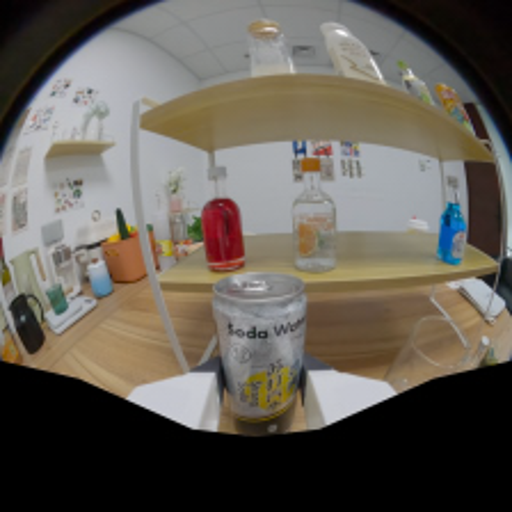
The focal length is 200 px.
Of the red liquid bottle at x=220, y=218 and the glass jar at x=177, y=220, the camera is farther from the glass jar.
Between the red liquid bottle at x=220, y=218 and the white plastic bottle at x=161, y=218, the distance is 553 mm.
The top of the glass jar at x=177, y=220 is 194 mm above the table.
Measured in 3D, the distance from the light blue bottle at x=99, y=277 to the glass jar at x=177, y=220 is 322 mm.
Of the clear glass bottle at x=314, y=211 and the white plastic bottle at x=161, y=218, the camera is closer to the clear glass bottle.
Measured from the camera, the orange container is 552 mm away.
